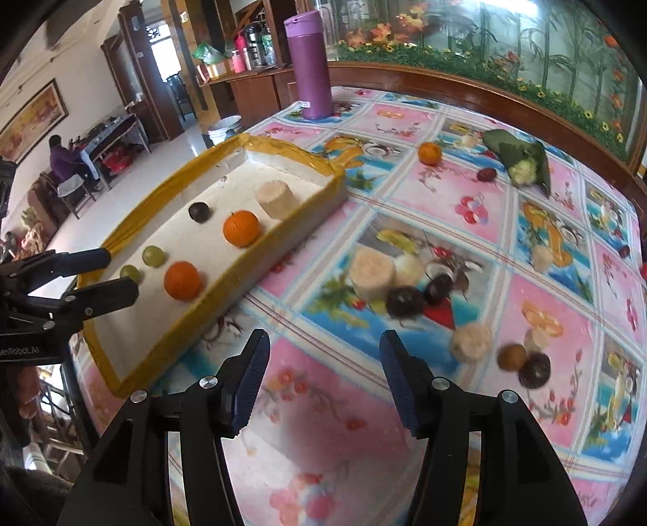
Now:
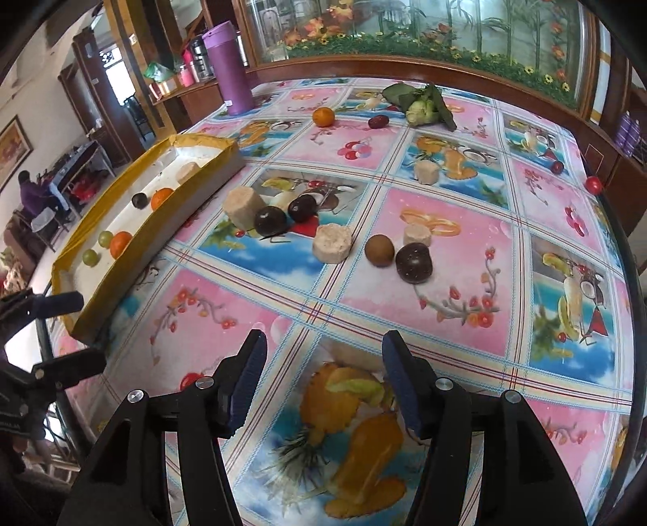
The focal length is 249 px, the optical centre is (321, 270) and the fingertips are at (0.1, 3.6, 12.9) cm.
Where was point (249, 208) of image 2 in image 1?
[388, 286]
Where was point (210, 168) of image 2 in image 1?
[315, 204]
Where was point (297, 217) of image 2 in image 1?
[431, 299]
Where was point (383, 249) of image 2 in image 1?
[519, 361]
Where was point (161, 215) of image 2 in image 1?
[251, 259]
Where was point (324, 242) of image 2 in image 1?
[469, 345]
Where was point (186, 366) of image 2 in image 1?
[297, 466]
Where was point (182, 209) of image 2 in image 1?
[275, 251]
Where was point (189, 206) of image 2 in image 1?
[283, 247]
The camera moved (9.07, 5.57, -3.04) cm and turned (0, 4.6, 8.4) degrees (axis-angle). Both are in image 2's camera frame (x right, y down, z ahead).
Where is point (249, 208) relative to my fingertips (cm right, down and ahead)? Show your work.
In image 1: (388, 286)
Lens distortion: small
With the camera's turn undone = (388, 286) rotated by (0, -4.6, -8.4) degrees = (369, 277)
Parallax in x = 369 - 249 = 120 px
Pixels from centre = 369 - 321 = 48 px
Depth = (focal length · move right - pixels from centre · move ahead) / parallax = (249 · 9.07 - 48 · (-3.04)) / 120 = (2258.43 - (-145.92)) / 120 = 2404.35 / 120 = 20.0 cm
Right of the camera ≈ -6.1 cm
Down from the camera ≈ -5.3 cm
Offset = (right, down, depth) - fingertips = (-6.1, -5.3, 20.0) - (0.1, 3.6, 12.9) = (-6.2, -8.9, 7.1) cm
Is that point where the fingertips would close? no
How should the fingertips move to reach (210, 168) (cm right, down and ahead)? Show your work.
In image 1: (315, 204)
Lens distortion: too large to triangulate
Depth by eye ≈ 23.4 cm
Right of the camera ≈ -12.1 cm
Down from the camera ≈ -10.9 cm
Offset = (right, down, depth) - fingertips = (-12.1, -10.9, 23.4) - (0.1, 3.6, 12.9) = (-12.2, -14.5, 10.5) cm
Is that point where the fingertips would close? no
